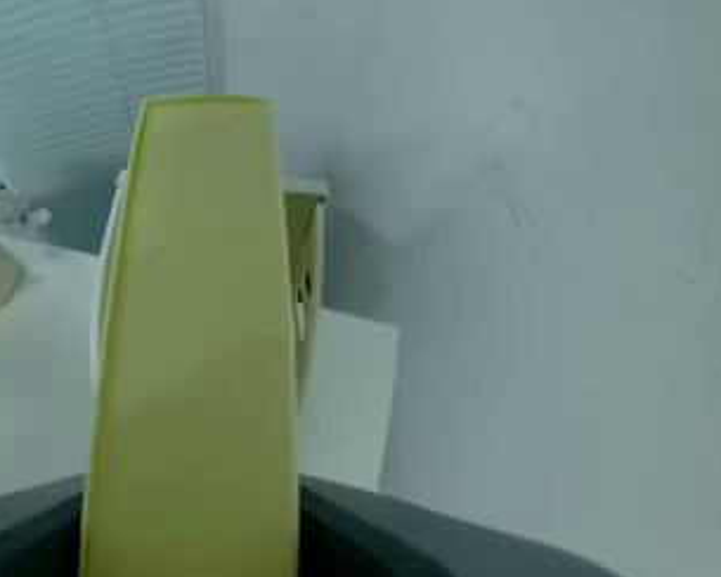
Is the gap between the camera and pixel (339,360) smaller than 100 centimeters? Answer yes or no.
yes
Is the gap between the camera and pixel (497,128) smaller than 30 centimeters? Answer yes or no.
no
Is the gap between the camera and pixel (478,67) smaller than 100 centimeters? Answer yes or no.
yes
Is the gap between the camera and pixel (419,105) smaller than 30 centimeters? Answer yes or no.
no
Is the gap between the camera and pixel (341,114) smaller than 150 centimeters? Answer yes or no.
yes
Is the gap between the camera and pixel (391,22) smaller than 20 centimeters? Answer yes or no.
no
